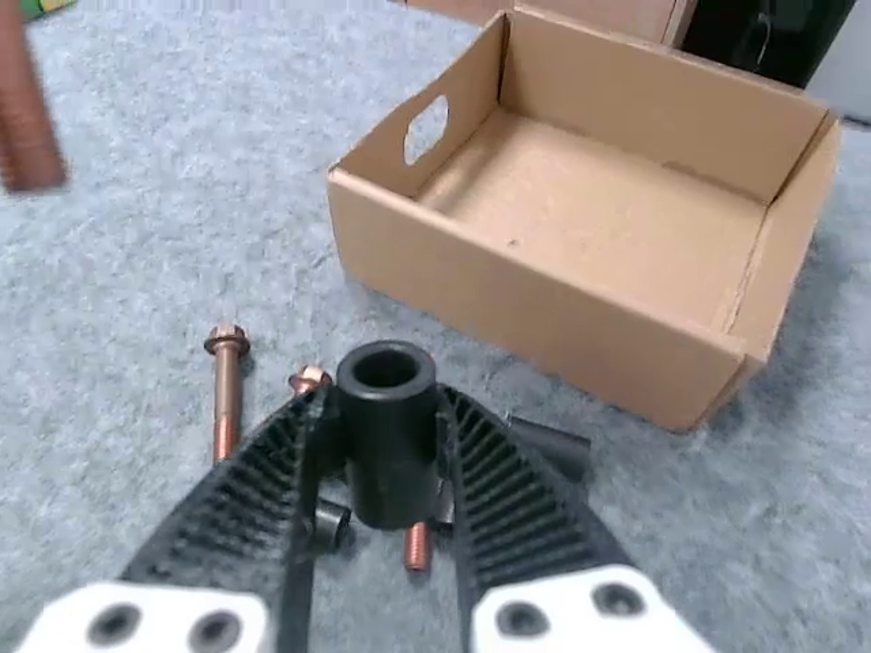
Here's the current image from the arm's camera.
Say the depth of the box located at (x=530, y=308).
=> 0.261 metres.
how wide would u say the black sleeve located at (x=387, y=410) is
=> 0.018 metres.
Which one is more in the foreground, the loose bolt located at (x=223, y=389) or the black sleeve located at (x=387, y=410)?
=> The black sleeve.
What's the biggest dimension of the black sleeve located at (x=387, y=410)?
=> 0.042 metres.
